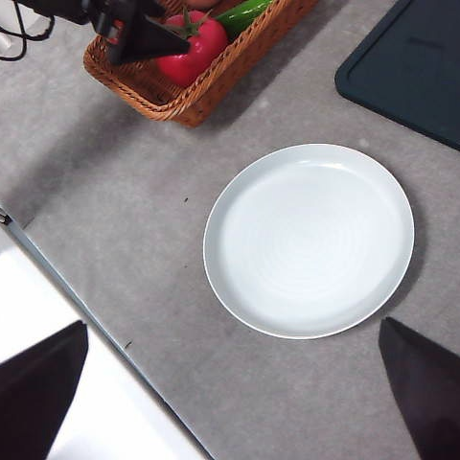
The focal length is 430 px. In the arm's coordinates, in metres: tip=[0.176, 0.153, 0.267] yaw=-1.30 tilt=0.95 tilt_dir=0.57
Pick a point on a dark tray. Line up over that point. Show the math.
Dark tray: at (444, 66)
Where the gripper would land: (355, 422)
Gap right in the image ~ 0.125 m
Gap up in the image ~ 0.306 m
Image right, in the arm's axes = (cos(yaw), sin(yaw)) = (cos(-1.30), sin(-1.30)) = (0.267, -0.964)
Image up, in the arm's axes = (-sin(yaw), cos(yaw)) = (0.964, 0.267)
Move = gap right * image right + gap up * image up = 0.125 * (0.267, -0.964) + 0.306 * (0.964, 0.267) = (0.328, -0.039) m
Goal = tip + move = (0.176, 0.153) + (0.328, -0.039) = (0.504, 0.114) m
Length of the move = sqrt(0.328**2 + (-0.039)**2) = 0.330 m
Lined up before moving (within 0.02 m)? 0.330 >= 0.02, so no
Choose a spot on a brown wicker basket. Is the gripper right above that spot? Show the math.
Brown wicker basket: at (231, 64)
Where the gripper would land: (355, 422)
Gap right in the image ~ -0.071 m
Gap up in the image ~ 0.332 m
Image right, in the arm's axes = (cos(yaw), sin(yaw)) = (cos(-1.30), sin(-1.30)) = (0.267, -0.964)
Image up, in the arm's axes = (-sin(yaw), cos(yaw)) = (0.964, 0.267)
Move = gap right * image right + gap up * image up = -0.071 * (0.267, -0.964) + 0.332 * (0.964, 0.267) = (0.301, 0.157) m
Goal = tip + move = (0.176, 0.153) + (0.301, 0.157) = (0.477, 0.310) m
Length of the move = sqrt(0.301**2 + 0.157**2) = 0.339 m
Lined up (within 0.02 m)? 0.339 >= 0.02, so no
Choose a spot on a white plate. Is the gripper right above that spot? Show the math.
White plate: at (308, 244)
Where the gripper would land: (355, 422)
Gap right in the image ~ -0.021 m
Gap up in the image ~ 0.146 m
Image right, in the arm's axes = (cos(yaw), sin(yaw)) = (cos(-1.30), sin(-1.30)) = (0.267, -0.964)
Image up, in the arm's axes = (-sin(yaw), cos(yaw)) = (0.964, 0.267)
Move = gap right * image right + gap up * image up = -0.021 * (0.267, -0.964) + 0.146 * (0.964, 0.267) = (0.135, 0.059) m
Goal = tip + move = (0.176, 0.153) + (0.135, 0.059) = (0.311, 0.212) m
Length of the move = sqrt(0.135**2 + 0.059**2) = 0.147 m
Lined up (within 0.02 m)? 0.147 >= 0.02, so no
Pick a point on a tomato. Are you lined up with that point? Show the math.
Tomato: at (205, 34)
Where the gripper would land: (355, 422)
Gap right in the image ~ -0.096 m
Gap up in the image ~ 0.373 m
Image right, in the arm's axes = (cos(yaw), sin(yaw)) = (cos(-1.30), sin(-1.30)) = (0.267, -0.964)
Image up, in the arm's axes = (-sin(yaw), cos(yaw)) = (0.964, 0.267)
Move = gap right * image right + gap up * image up = -0.096 * (0.267, -0.964) + 0.373 * (0.964, 0.267) = (0.334, 0.192) m
Goal = tip + move = (0.176, 0.153) + (0.334, 0.192) = (0.510, 0.345) m
Length of the move = sqrt(0.334**2 + 0.192**2) = 0.385 m
Lined up (within 0.02 m)? 0.385 >= 0.02, so no
